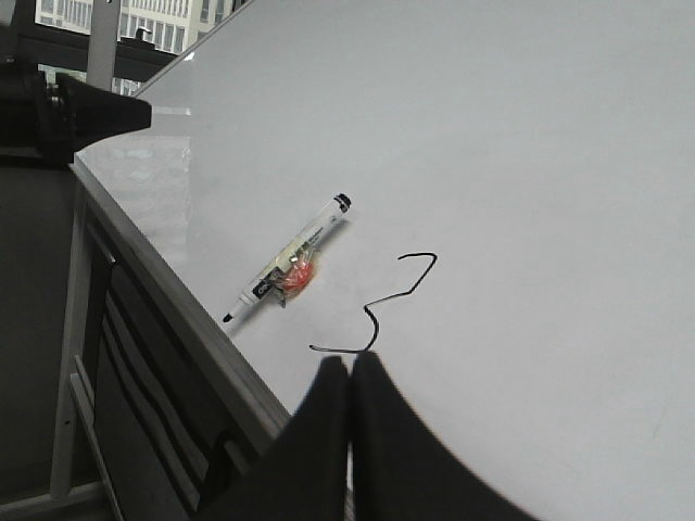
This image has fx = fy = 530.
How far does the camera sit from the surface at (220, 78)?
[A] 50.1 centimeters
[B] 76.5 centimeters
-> [B]
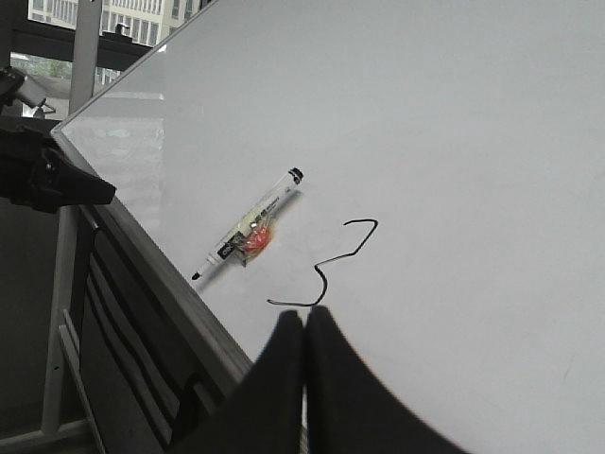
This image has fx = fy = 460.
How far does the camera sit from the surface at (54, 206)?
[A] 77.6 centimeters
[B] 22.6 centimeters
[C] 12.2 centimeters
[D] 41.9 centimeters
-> [D]
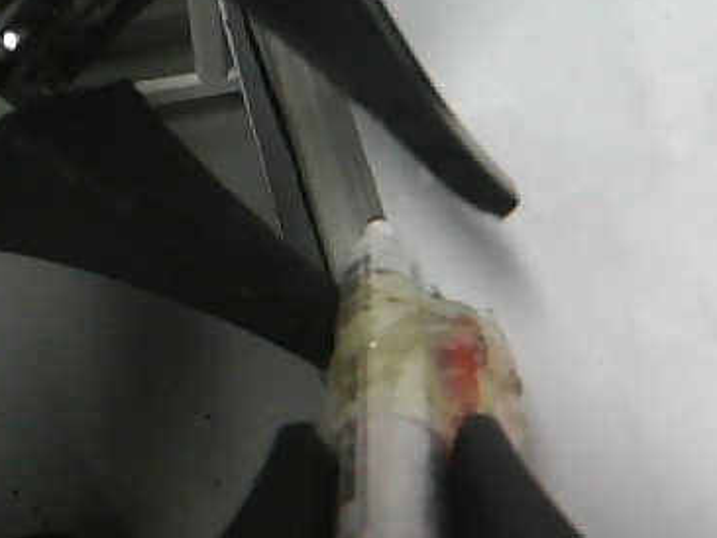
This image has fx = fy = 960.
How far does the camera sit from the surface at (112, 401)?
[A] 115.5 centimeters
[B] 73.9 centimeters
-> [A]
